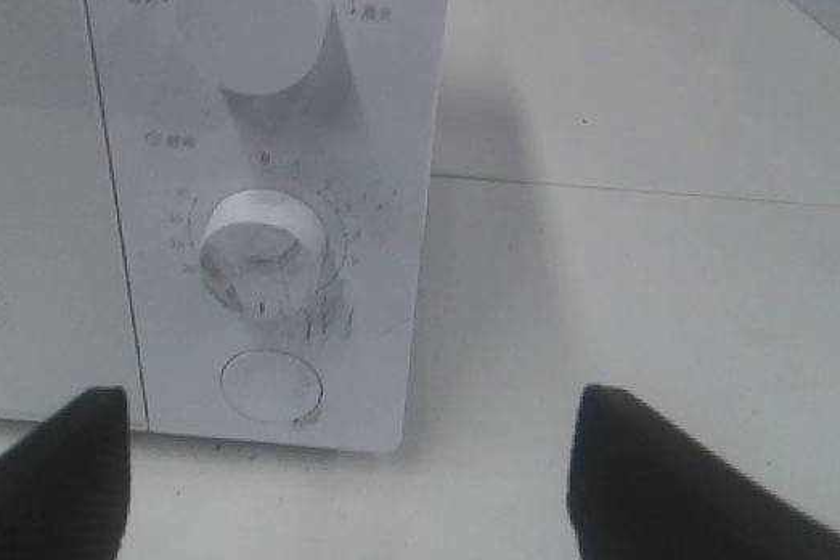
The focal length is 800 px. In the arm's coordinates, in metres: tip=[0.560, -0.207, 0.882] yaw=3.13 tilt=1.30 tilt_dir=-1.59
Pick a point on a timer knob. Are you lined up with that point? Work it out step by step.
Timer knob: at (262, 243)
Where the gripper would land, going straight down: below the image
Error right in the image ≈ -0.021 m
Error up in the image ≈ 0.103 m
Image right, in the arm's axes = (cos(yaw), sin(yaw)) = (cos(3.13), sin(3.13)) = (-1.000, 0.012)
Image up, in the arm's axes = (-sin(yaw), cos(yaw)) = (-0.012, -1.000)
Move = error right × image right + error up × image up = -0.021 × (-1.000, 0.012) + 0.103 × (-0.012, -1.000) = (0.020, -0.103) m
Target = tip + move = (0.560, -0.207) + (0.020, -0.103) = (0.580, -0.310) m
Length of the move = √(0.020² + (-0.103)²) = 0.105 m
Lined up (within 0.02 m)? 0.105 ≥ 0.02, so no
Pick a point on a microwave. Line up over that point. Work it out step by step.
Microwave: at (137, 105)
Where the gripper would land, going straight down: below the image
Error right in the image ≈ -0.058 m
Error up in the image ≈ 0.125 m
Image right, in the arm's axes = (cos(yaw), sin(yaw)) = (cos(3.13), sin(3.13)) = (-1.000, 0.012)
Image up, in the arm's axes = (-sin(yaw), cos(yaw)) = (-0.012, -1.000)
Move = error right × image right + error up × image up = -0.058 × (-1.000, 0.012) + 0.125 × (-0.012, -1.000) = (0.057, -0.126) m
Target = tip + move = (0.560, -0.207) + (0.057, -0.126) = (0.617, -0.333) m
Length of the move = √(0.057² + (-0.126)²) = 0.138 m
Lined up already (within 0.02 m)? 0.138 ≥ 0.02, so no
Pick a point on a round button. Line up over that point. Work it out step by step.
Round button: at (254, 2)
Where the gripper would land, going straight down: below the image
Error right in the image ≈ -0.024 m
Error up in the image ≈ 0.108 m
Image right, in the arm's axes = (cos(yaw), sin(yaw)) = (cos(3.13), sin(3.13)) = (-1.000, 0.012)
Image up, in the arm's axes = (-sin(yaw), cos(yaw)) = (-0.012, -1.000)
Move = error right × image right + error up × image up = -0.024 × (-1.000, 0.012) + 0.108 × (-0.012, -1.000) = (0.023, -0.108) m
Target = tip + move = (0.560, -0.207) + (0.023, -0.108) = (0.583, -0.315) m
Length of the move = √(0.023² + (-0.108)²) = 0.110 m
Lined up already (within 0.02 m)? 0.110 ≥ 0.02, so no
